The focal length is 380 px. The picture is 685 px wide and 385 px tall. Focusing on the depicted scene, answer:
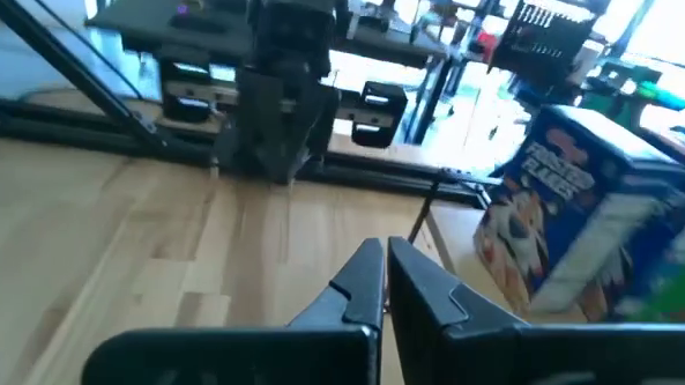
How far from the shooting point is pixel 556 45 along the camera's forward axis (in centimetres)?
205.4

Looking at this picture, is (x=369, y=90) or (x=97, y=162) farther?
(x=97, y=162)

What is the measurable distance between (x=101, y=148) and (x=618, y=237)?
59.0cm

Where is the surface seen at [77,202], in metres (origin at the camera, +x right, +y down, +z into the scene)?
(-0.306, 0.012, 0.439)

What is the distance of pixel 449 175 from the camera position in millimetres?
653

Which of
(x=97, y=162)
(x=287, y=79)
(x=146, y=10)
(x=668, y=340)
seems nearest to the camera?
(x=668, y=340)

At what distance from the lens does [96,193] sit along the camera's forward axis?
45.7 centimetres

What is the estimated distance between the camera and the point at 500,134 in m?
3.223

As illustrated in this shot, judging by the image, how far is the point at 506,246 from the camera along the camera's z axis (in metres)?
0.257

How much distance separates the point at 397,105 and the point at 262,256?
0.796ft

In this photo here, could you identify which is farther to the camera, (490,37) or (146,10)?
(490,37)

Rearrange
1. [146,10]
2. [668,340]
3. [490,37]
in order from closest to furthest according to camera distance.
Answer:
[668,340], [146,10], [490,37]

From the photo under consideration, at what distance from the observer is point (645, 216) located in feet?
0.716

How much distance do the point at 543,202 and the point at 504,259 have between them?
0.052 m

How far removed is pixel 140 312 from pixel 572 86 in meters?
2.658

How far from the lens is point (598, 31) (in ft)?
6.729

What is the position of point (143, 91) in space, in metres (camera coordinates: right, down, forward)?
(-0.344, -0.175, 0.653)

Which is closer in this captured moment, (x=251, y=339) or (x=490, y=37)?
(x=251, y=339)

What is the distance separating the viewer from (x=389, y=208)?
0.572 metres

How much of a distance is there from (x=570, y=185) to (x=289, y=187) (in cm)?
40.4

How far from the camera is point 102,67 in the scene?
20.11 inches

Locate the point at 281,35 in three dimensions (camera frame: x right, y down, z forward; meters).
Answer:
(-0.043, -0.112, 0.265)

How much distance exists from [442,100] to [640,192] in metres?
3.329
